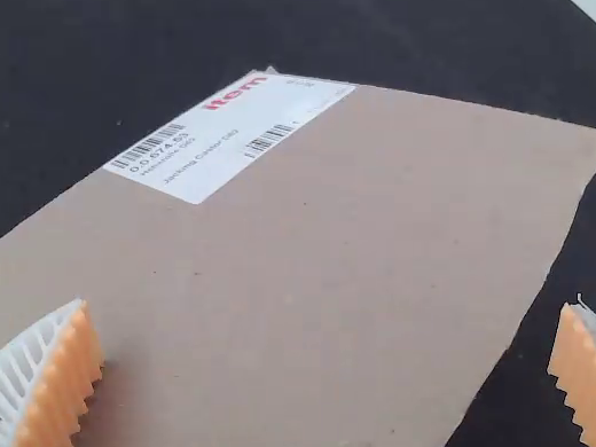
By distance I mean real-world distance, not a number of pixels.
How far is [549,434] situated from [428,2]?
1.079 feet

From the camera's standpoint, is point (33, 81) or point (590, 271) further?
point (590, 271)

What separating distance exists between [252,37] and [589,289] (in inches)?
9.96

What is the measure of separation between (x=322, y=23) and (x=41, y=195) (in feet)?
0.721

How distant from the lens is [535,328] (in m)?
0.310

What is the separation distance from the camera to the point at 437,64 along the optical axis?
0.410 meters

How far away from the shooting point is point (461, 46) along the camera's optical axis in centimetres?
43.2

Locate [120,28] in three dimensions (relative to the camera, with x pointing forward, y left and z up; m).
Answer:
(0.342, 0.105, 0.114)

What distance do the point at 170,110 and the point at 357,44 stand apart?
0.465 ft

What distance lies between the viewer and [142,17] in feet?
1.156

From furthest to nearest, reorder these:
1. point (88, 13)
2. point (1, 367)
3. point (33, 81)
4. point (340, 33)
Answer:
point (340, 33)
point (88, 13)
point (33, 81)
point (1, 367)

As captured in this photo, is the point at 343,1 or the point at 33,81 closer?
the point at 33,81

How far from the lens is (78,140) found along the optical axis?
292 mm

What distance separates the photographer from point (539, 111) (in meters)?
0.418

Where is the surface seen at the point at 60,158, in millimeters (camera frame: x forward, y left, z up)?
(283, 115, 31)

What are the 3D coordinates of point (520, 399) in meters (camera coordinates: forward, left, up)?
(0.283, -0.108, -0.087)

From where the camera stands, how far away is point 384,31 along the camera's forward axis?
413 mm

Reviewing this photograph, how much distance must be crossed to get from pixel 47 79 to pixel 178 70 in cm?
7.5

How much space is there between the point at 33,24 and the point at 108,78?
0.223 feet

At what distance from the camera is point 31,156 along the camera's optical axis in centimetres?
27.8

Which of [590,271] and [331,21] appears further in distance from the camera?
[331,21]

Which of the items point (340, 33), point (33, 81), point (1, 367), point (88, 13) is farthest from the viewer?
point (340, 33)

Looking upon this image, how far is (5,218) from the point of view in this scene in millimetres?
257
